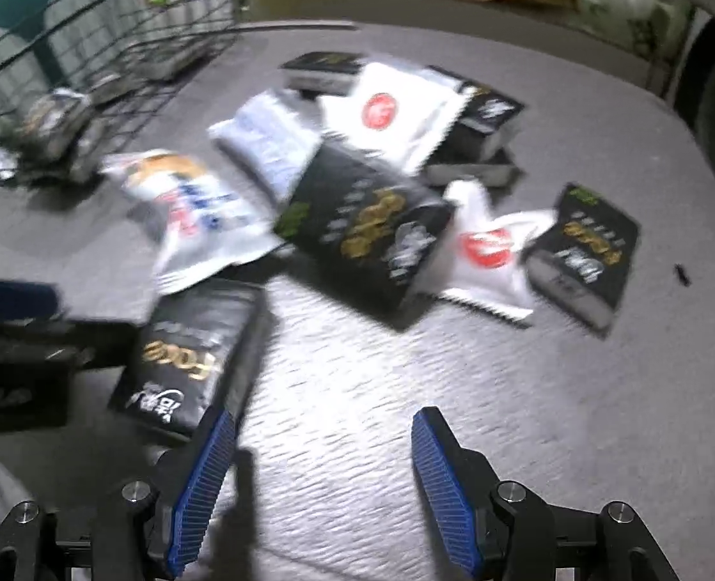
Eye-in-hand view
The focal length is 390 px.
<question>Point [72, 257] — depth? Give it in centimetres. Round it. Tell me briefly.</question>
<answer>Somewhere near 17 cm.</answer>
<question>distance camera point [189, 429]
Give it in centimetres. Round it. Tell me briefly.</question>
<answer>About 11 cm from the camera.</answer>
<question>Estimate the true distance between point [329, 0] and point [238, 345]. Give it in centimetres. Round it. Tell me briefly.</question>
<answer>Close to 77 cm.</answer>
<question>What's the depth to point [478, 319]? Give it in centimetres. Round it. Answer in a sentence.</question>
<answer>It's about 15 cm away.</answer>
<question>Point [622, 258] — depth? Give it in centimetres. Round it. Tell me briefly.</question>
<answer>Approximately 14 cm.</answer>
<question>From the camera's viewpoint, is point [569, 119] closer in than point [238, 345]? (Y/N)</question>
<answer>N</answer>
